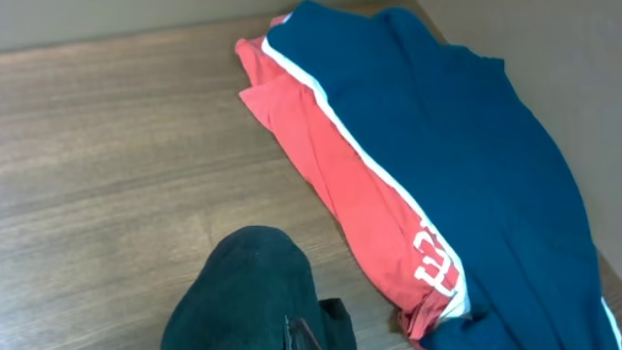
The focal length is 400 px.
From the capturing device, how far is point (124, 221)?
0.417m

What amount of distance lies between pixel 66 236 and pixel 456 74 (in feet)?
1.756

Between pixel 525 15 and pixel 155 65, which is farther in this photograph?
pixel 525 15

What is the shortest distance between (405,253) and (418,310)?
0.065m

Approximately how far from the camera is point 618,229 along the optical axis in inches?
21.05

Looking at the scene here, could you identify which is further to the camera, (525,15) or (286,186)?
(525,15)

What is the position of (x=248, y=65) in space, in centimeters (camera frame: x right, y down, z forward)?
(-8.8, -15.2, 55.4)

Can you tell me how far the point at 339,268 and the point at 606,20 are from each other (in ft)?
1.407

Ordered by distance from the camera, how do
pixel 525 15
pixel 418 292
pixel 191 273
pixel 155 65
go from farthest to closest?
pixel 525 15 → pixel 155 65 → pixel 418 292 → pixel 191 273

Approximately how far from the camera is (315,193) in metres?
0.494

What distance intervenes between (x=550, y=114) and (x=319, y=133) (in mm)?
328

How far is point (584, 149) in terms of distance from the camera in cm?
55.0

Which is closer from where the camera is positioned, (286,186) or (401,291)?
(401,291)

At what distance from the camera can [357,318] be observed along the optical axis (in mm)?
431

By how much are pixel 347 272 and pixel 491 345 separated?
0.164m

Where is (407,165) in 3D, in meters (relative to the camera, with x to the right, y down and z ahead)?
(0.121, -0.012, 0.512)

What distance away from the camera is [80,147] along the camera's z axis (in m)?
0.445

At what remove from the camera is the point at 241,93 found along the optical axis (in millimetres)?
530

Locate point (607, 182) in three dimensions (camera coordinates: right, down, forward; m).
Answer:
(0.378, 0.010, 0.534)

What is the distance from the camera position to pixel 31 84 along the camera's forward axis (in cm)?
46.8

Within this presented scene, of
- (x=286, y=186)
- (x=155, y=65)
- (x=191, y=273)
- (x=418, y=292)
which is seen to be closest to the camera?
(x=191, y=273)

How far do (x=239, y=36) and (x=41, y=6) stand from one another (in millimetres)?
255

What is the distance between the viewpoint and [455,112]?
0.556m
